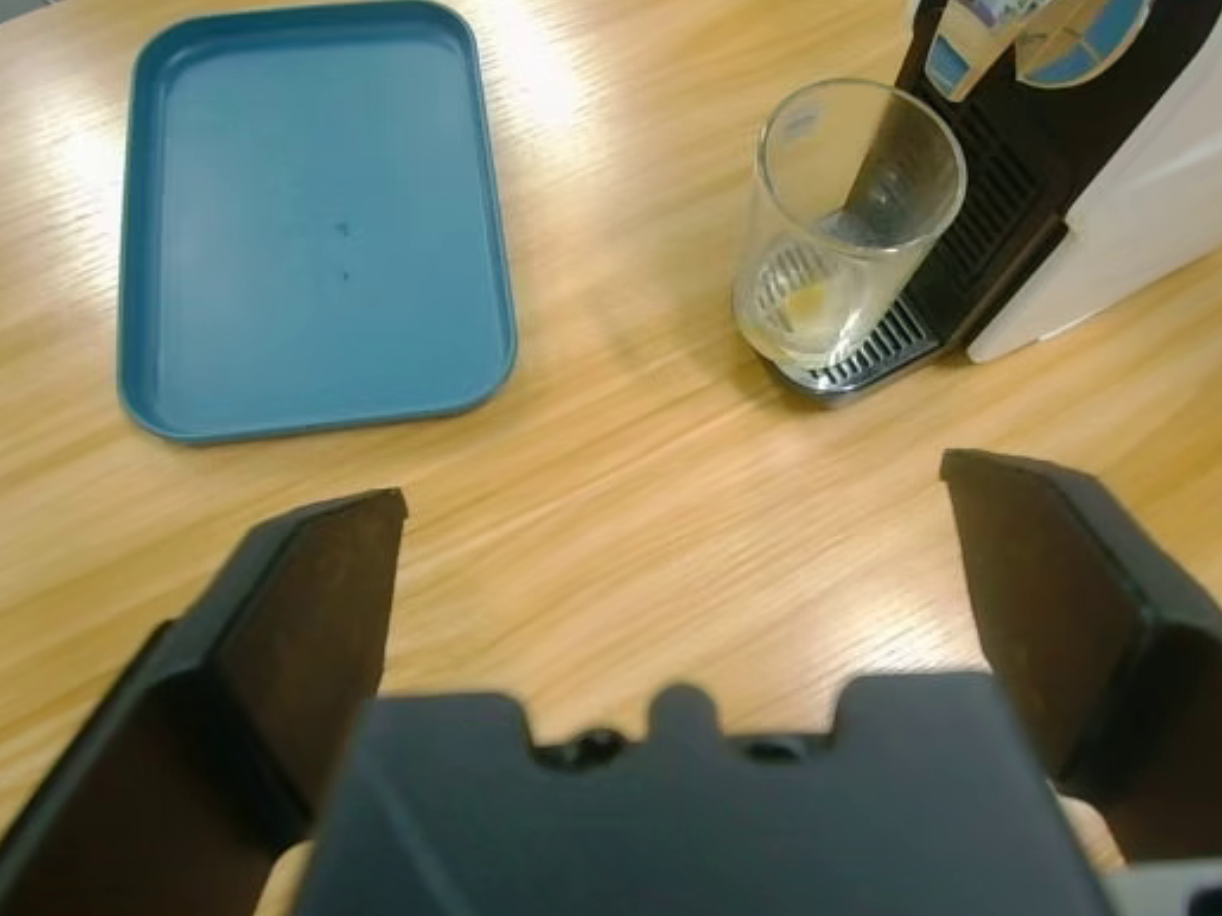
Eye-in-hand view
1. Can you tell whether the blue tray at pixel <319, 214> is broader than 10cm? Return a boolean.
True
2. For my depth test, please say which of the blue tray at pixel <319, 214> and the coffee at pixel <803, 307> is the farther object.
The blue tray.
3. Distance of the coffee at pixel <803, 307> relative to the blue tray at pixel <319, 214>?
~23.8cm.
